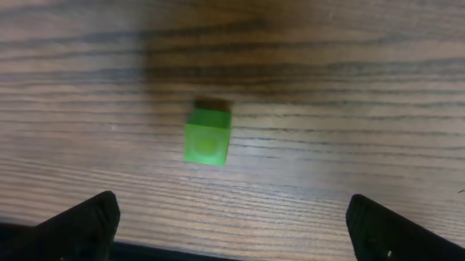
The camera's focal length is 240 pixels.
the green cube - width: 1 in
